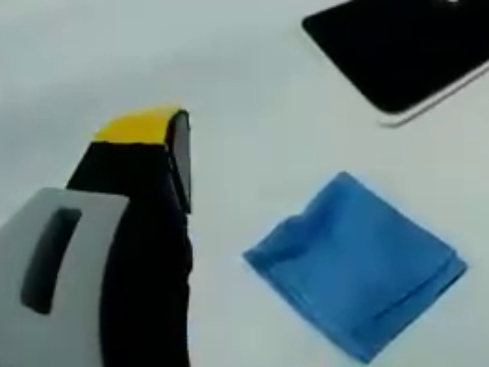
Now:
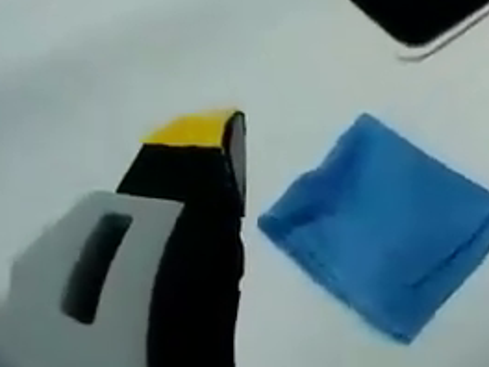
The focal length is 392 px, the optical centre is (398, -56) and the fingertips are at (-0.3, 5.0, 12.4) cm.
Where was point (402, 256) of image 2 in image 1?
[367, 293]
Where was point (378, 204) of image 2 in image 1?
[350, 248]
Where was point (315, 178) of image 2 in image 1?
[297, 223]
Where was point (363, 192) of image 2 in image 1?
[337, 237]
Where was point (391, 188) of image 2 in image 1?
[362, 235]
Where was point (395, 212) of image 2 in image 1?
[363, 255]
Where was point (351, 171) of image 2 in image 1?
[328, 219]
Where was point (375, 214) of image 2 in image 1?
[346, 256]
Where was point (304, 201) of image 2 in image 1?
[287, 240]
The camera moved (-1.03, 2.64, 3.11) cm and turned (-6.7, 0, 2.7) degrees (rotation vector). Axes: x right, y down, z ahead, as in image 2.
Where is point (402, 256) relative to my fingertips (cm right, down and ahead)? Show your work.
In image 1: (367, 293)
Lens distortion: too large to triangulate
Depth ~ 13.9 cm
Right of the camera ~ 0.2 cm
Down from the camera ~ 14.5 cm
Offset = (right, down, depth) - fingertips = (0.2, 14.5, 13.9) - (-0.3, 5.0, 12.4) = (0.5, 9.5, 1.5) cm
Between the fingers? no
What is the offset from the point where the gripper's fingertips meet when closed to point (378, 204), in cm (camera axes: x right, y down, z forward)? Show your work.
In image 1: (350, 248)
Lens distortion: too large to triangulate
Depth ~ 16.4 cm
Right of the camera ~ -1.0 cm
Down from the camera ~ 13.0 cm
Offset = (right, down, depth) - fingertips = (-1.0, 13.0, 16.4) - (-0.3, 5.0, 12.4) = (-0.7, 8.0, 4.0) cm
Between the fingers? no
